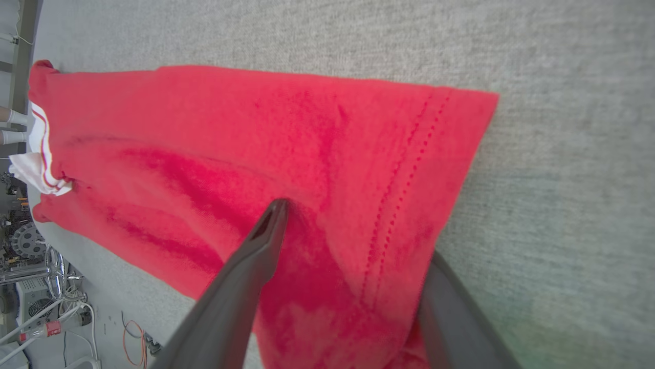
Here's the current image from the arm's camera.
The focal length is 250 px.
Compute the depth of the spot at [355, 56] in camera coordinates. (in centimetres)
9.5 cm.
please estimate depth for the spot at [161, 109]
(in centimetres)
14.5 cm.
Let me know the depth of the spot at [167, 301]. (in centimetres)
18.7 cm.
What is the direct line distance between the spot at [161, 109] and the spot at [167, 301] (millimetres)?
141 mm.
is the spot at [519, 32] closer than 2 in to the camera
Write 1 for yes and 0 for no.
0
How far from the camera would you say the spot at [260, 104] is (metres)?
0.113 m.
